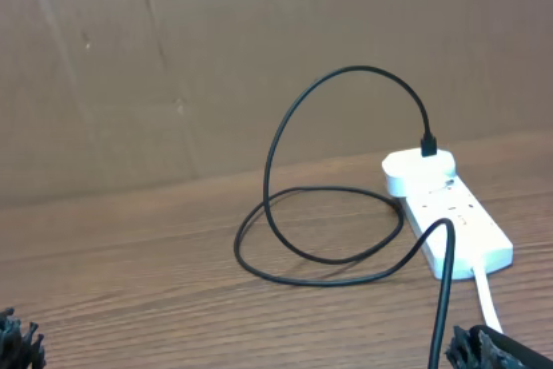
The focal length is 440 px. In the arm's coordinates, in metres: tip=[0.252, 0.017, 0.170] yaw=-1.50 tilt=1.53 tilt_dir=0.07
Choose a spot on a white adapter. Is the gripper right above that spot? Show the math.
White adapter: at (424, 182)
Going straight down, the gripper lands: below the image
Offset right in the image ~ 0.143 m
Offset up in the image ~ 0.318 m
Image right, in the arm's axes = (cos(yaw), sin(yaw)) = (cos(-1.50), sin(-1.50)) = (0.071, -0.997)
Image up, in the arm's axes = (-sin(yaw), cos(yaw)) = (0.997, 0.071)
Move = offset right * image right + offset up * image up = 0.143 * (0.071, -0.997) + 0.318 * (0.997, 0.071) = (0.327, -0.120) m
New position = tip + move = (0.252, 0.017) + (0.327, -0.120) = (0.579, -0.103) m
Length of the move = sqrt(0.327**2 + (-0.120)**2) = 0.348 m
Lined up (within 0.02 m)? 0.348 >= 0.02, so no
